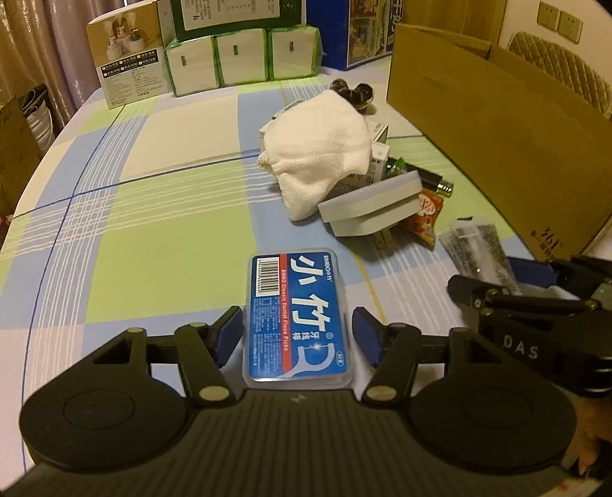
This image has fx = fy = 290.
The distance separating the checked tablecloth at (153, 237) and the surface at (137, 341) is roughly 167 millimeters.
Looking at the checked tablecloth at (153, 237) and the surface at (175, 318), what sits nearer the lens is the surface at (175, 318).
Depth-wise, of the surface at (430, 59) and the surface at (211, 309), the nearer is the surface at (211, 309).
